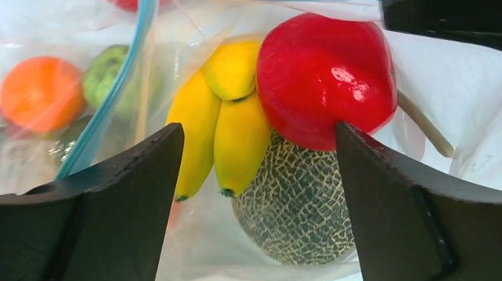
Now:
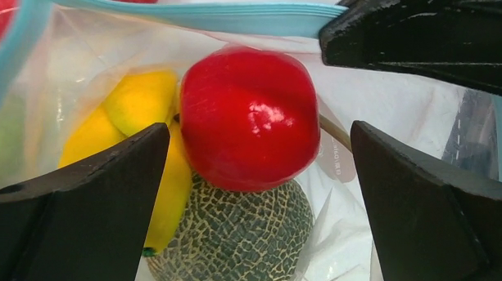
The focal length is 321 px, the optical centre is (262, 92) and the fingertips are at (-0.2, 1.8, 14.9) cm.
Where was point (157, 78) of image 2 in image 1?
[245, 47]
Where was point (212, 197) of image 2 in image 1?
[285, 160]
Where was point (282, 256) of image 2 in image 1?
[346, 225]
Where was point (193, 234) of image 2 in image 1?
[266, 189]
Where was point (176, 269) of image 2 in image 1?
[251, 215]
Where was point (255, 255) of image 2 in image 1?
[318, 218]
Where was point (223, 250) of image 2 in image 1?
[290, 208]
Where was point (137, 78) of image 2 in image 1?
[229, 47]
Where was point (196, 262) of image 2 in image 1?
[266, 213]
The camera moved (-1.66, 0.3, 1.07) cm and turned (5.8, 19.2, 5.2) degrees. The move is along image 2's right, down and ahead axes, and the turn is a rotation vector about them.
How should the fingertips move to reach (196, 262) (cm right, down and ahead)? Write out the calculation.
Match in image 1: (266, 213)
Lens distortion: small, but the shift is too small to rely on once the turn is undone
Depth ≈ 17.5 cm
Right of the camera ≈ -3.7 cm
Down from the camera ≈ 9.4 cm
Offset = (right, down, depth) - fingertips = (-3.7, 9.4, 17.5) - (-0.2, 1.8, 14.9) = (-3.5, 7.6, 2.6) cm
Between the fingers? no
